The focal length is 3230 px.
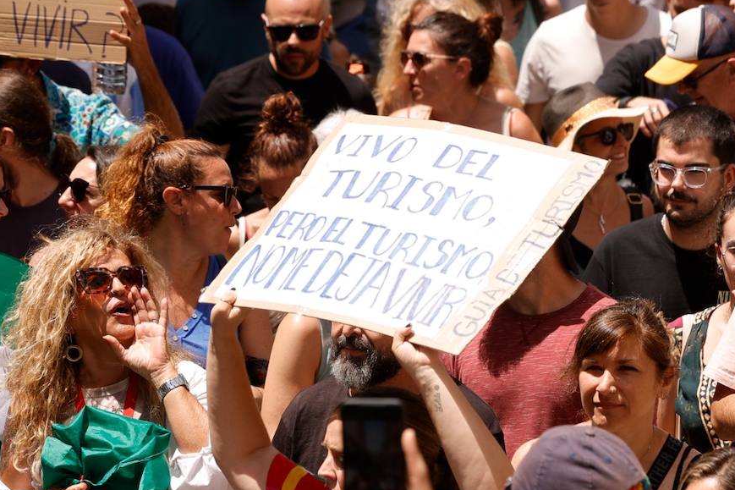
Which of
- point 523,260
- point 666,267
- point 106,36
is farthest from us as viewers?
point 106,36

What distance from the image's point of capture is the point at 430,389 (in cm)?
765

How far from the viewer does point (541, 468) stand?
6667mm

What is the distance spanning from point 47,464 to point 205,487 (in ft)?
1.45

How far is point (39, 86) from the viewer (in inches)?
524

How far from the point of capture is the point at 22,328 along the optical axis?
30.8ft

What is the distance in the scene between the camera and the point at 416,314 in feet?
25.4

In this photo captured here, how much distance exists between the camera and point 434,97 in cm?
1366

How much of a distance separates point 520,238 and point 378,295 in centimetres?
38

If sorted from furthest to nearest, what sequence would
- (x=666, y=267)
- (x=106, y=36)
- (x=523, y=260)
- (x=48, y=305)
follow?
(x=106, y=36) > (x=666, y=267) > (x=48, y=305) > (x=523, y=260)

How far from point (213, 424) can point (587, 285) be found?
5.63 feet

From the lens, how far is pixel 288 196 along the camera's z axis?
8782 mm

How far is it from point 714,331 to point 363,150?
5.26 ft

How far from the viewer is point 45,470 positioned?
8.83m

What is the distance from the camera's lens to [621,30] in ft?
51.1

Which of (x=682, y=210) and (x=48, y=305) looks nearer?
(x=48, y=305)

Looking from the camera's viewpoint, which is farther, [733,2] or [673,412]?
[733,2]

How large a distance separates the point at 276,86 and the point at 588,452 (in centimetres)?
772

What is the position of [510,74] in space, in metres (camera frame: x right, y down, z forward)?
(0.70, -0.83, 15.70)

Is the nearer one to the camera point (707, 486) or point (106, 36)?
point (707, 486)

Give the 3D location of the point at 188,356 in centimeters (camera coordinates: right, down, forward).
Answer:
(-53, 33, 958)

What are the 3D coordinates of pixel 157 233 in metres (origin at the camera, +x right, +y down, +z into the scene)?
(-0.72, -0.04, 11.08)

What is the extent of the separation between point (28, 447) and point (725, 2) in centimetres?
653
